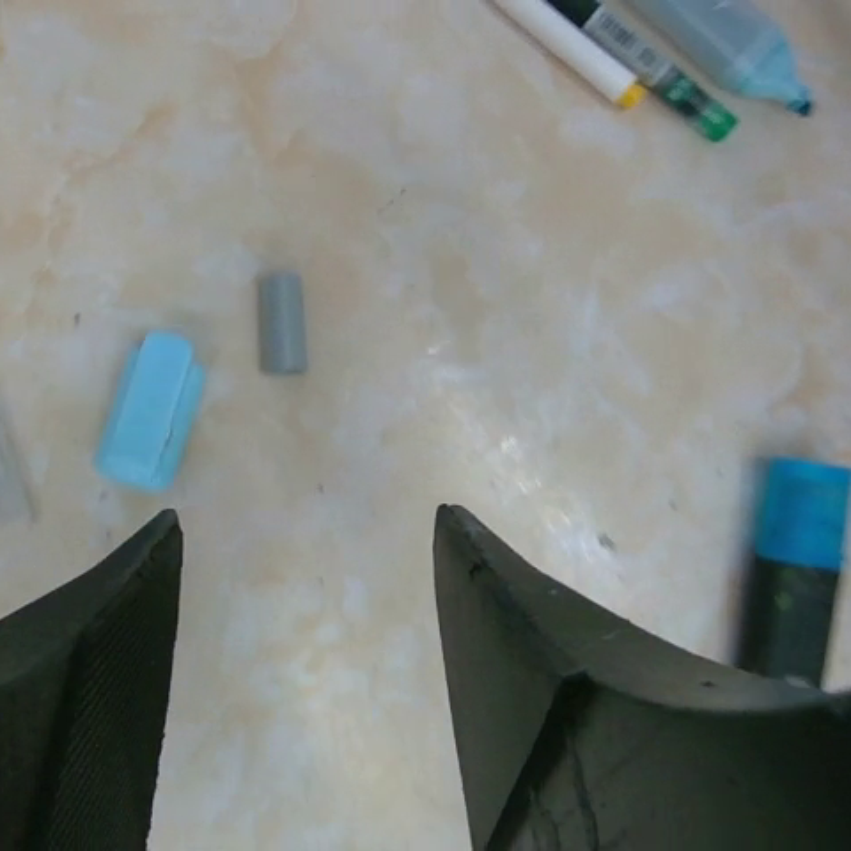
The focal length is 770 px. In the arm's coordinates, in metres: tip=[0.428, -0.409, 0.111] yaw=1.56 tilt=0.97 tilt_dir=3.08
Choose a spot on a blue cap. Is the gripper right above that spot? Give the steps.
Blue cap: at (805, 511)
Where the gripper would land: (292, 516)
Gap right in the image ≈ 0.157 m
Gap up in the image ≈ 0.002 m
Image right, in the arm's axes = (cos(yaw), sin(yaw)) = (cos(1.56), sin(1.56)) = (0.011, 1.000)
Image up, in the arm's axes = (-sin(yaw), cos(yaw)) = (-1.000, 0.011)
Move = gap right * image right + gap up * image up = 0.157 * (0.011, 1.000) + 0.002 * (-1.000, 0.011) = (0.000, 0.157) m
Target = tip + move = (0.428, -0.409) + (0.000, 0.157) = (0.428, -0.252) m
Distance to move = sqrt(0.000^2 + 0.157^2) = 0.157 m
Lined up (within 0.02 m)? 0.157 >= 0.02, so no
